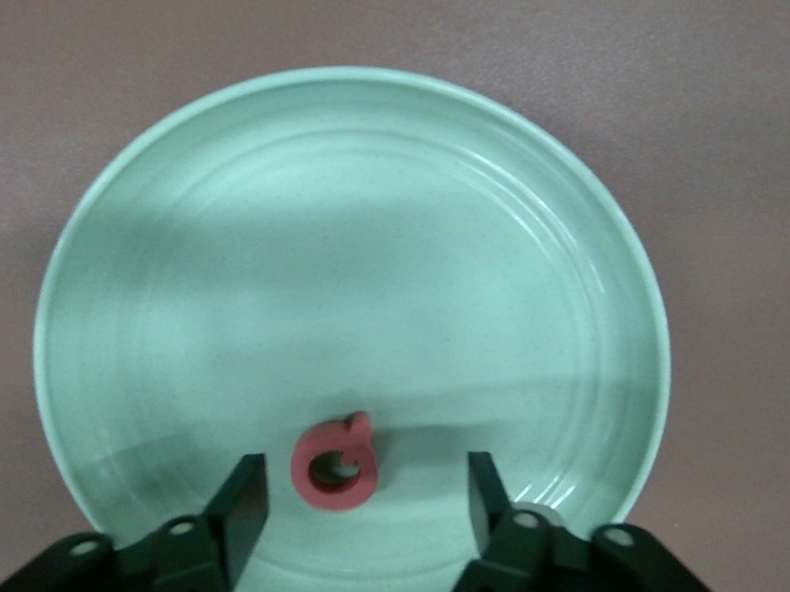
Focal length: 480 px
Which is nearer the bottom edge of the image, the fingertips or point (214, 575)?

Point (214, 575).

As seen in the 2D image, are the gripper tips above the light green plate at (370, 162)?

No.

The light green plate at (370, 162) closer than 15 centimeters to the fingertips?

Yes.

